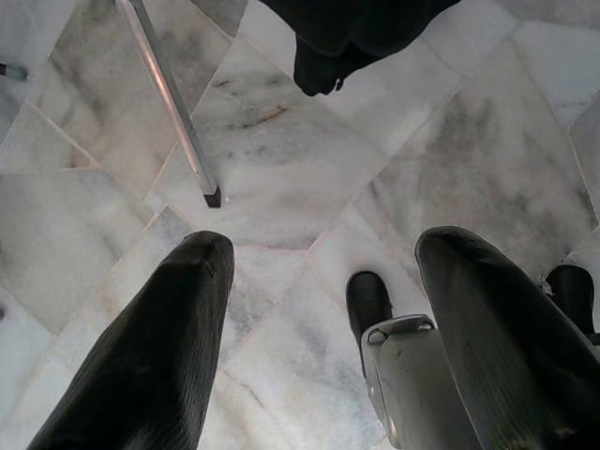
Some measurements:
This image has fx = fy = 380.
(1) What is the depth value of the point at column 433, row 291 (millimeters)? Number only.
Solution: 94
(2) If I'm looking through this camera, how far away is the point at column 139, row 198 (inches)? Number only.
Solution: 27.3
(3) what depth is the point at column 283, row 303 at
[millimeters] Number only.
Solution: 661
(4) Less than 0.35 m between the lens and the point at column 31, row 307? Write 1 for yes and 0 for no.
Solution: 0
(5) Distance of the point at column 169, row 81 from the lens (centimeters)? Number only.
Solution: 47.9
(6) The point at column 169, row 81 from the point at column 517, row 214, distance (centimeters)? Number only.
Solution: 56.5
